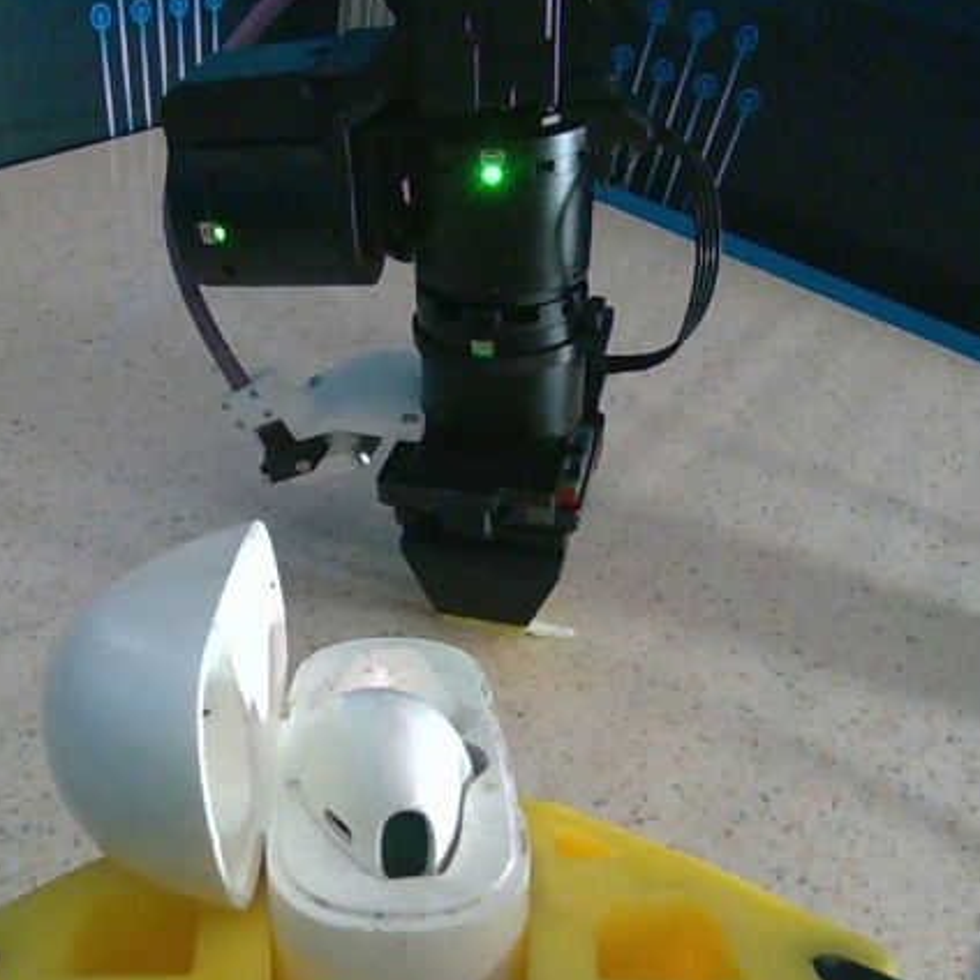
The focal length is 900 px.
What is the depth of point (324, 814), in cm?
6.6
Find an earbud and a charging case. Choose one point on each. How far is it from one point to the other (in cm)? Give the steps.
Earbud: pixel (384, 768), depth ≈ 6.5 cm
Charging case: pixel (174, 715), depth ≈ 6.0 cm
Offset in the image plane ≈ 1.5 cm
Depth offset = 6.5 - 6.0 = 0.5 cm
Distance = √(offset in the image plane² + depth offset²) = √(1.5² + 0.5²) = 1.6 cm
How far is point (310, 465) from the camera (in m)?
0.343
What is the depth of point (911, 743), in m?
0.362
